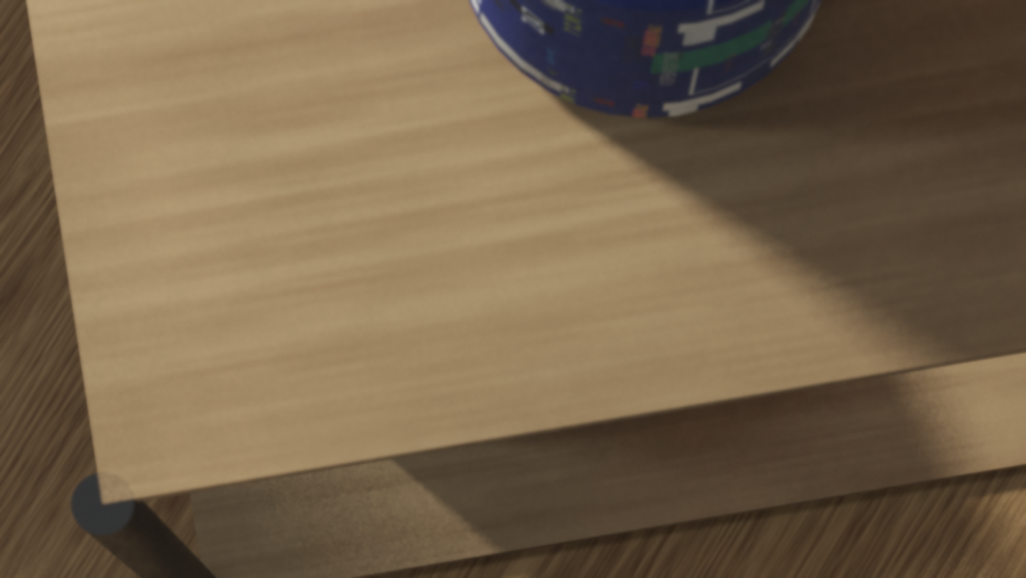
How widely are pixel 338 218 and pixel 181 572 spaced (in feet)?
0.413

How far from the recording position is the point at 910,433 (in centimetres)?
88.7

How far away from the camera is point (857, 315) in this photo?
0.662 m

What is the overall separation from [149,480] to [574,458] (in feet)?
0.794

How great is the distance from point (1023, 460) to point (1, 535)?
24.9 cm

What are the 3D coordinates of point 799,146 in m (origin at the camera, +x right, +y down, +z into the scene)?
(0.052, -0.026, 0.668)

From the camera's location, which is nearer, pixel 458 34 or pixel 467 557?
pixel 458 34

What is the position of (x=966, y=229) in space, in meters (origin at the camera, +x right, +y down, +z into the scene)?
(0.083, -0.011, 0.665)

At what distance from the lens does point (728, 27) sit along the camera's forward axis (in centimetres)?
60.1

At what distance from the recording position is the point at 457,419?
0.659 m

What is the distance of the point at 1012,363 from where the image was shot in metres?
0.890

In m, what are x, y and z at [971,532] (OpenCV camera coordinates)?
(0.112, 0.059, 0.889)

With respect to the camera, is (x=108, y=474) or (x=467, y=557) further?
(x=467, y=557)

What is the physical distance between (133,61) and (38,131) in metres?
0.240

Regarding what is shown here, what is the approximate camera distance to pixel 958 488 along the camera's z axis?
890 millimetres

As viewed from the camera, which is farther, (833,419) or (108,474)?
(833,419)

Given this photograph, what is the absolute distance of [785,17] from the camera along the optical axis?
2.032 feet

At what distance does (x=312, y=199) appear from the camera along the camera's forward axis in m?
0.666

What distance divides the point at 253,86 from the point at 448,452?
0.762 ft

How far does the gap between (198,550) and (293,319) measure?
0.774 ft

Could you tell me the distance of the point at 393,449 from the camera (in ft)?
2.160
